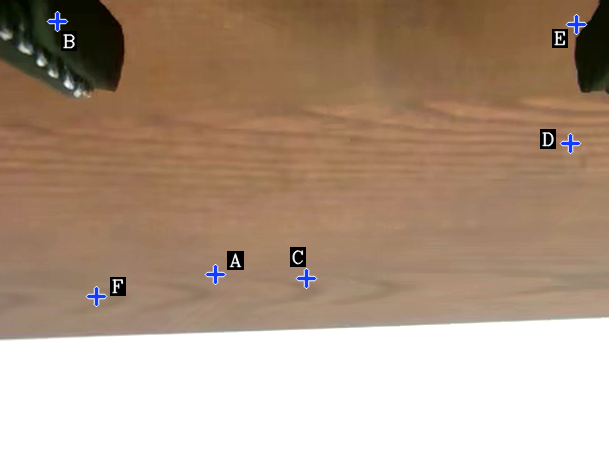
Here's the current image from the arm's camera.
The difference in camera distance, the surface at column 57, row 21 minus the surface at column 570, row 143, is -257 mm.
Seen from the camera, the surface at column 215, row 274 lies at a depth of 504 mm.
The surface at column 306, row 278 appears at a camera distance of 511 mm.
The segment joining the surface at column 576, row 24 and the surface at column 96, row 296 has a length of 493 mm.
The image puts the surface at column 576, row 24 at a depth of 266 mm.
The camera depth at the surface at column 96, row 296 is 547 mm.
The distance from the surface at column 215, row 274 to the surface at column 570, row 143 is 332 mm.
